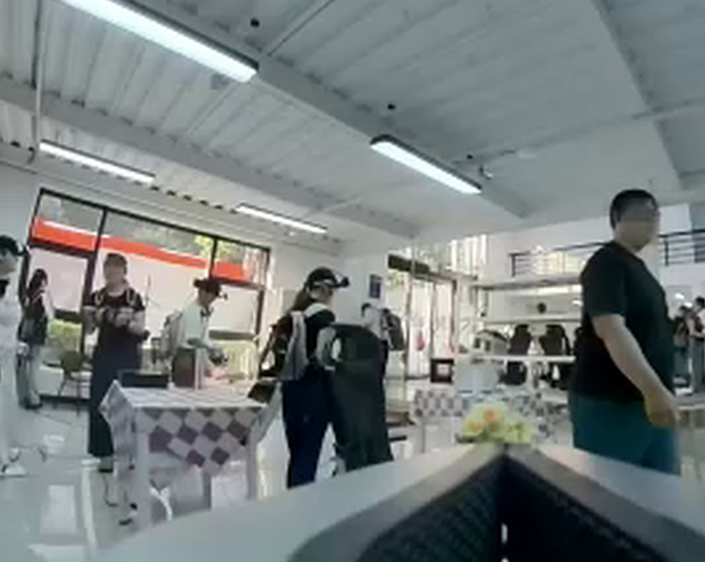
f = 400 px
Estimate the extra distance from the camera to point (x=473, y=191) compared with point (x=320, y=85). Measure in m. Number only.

0.61

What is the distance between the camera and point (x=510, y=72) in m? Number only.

2.26

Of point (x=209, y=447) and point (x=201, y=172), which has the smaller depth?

point (x=209, y=447)

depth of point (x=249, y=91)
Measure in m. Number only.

3.02

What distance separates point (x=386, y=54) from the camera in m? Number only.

2.36

